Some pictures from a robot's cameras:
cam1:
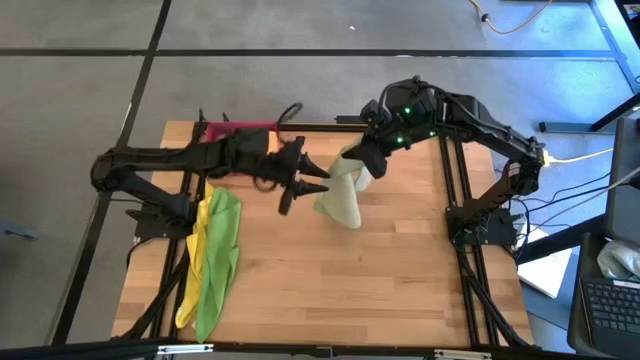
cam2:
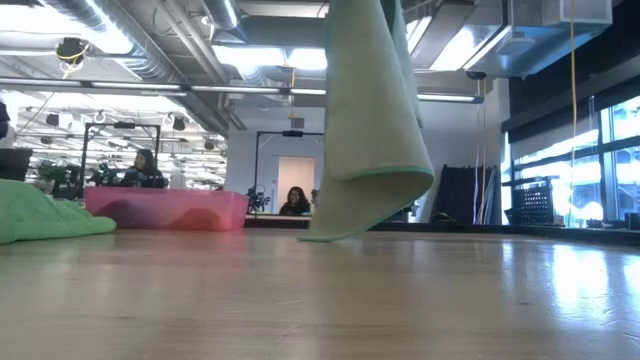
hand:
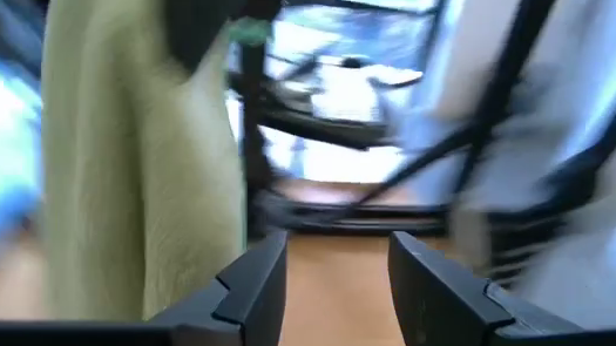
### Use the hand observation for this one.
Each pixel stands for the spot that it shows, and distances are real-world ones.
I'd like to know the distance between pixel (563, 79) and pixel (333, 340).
20.0 inches

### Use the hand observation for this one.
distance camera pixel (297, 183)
31.0 inches

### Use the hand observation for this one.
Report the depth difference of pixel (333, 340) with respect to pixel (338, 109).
-16.7 inches

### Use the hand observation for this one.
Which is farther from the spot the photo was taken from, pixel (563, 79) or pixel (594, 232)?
Pixel (594, 232)

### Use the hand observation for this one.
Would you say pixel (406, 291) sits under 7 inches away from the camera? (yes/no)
Yes

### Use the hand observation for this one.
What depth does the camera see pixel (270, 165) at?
23.9 inches

